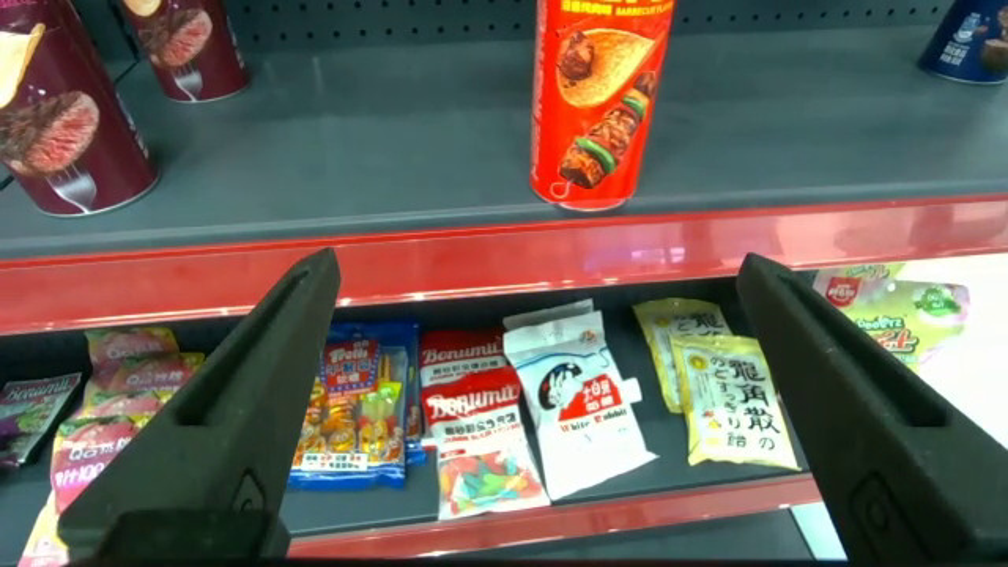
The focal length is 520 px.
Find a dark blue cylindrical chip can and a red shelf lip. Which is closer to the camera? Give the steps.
Dark blue cylindrical chip can: at (964, 55), depth ≈ 43.3 cm
Red shelf lip: at (166, 284), depth ≈ 28.2 cm
Compare the depths: 28.2 < 43.3
Closer to the camera: red shelf lip
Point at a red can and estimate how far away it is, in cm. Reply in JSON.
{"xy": [74, 156], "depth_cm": 28.4}
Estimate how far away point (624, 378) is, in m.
0.71
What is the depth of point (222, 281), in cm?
28.3
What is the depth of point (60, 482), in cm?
70.3
